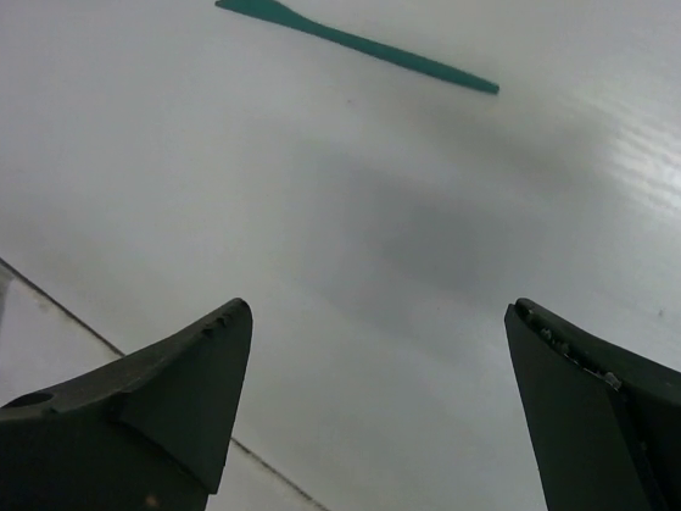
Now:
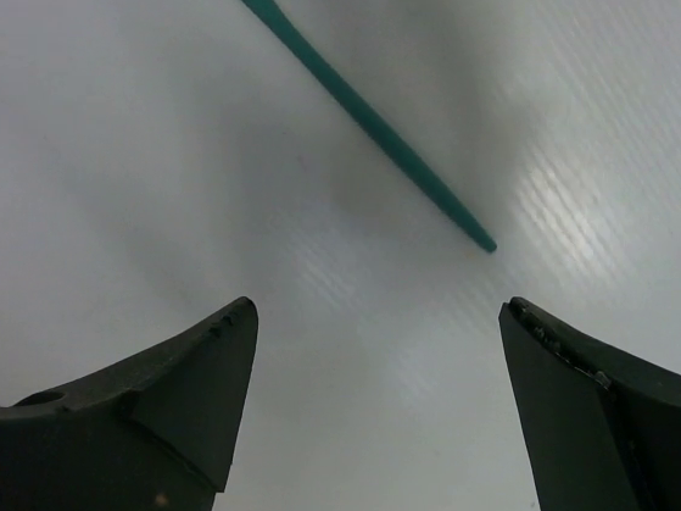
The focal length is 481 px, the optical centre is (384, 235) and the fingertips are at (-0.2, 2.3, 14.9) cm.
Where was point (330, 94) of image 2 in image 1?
[363, 53]
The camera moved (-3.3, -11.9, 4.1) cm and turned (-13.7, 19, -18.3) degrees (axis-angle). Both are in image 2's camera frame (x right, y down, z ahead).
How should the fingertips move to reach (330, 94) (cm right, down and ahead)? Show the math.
In image 1: (363, 53)
Lens distortion: small
Corrected for the turn = (363, 53) rotated by (13.7, -19, 18.3) degrees = (276, -134)
Disparity in y = -134 - 94 = -228 px
Pixels from centre = -134 - 235 = -369 px
Depth = (focal length · move down - pixels from centre · move ahead) / disparity = (481 · (-11.9) - (-369) · 4.1) / (-228) = (-5723.9 - (-1512.9)) / (-228) = -4211 / (-228) = 18.5 cm
Right of the camera = (x - centre x) · depth / focal length = (330 - 384) · 18.5 / 481 = -2.1 cm
Down from the camera = (y - centre y) · depth / focal length = (94 - 235) · 18.5 / 481 = -5.4 cm
From the fingertips = (right, down, depth) - fingertips = (-2.1, -5.4, 18.5) - (-0.2, 2.3, 14.9) = (-1.9, -7.7, 3.6) cm
Would the fingertips close on that exact spot? no
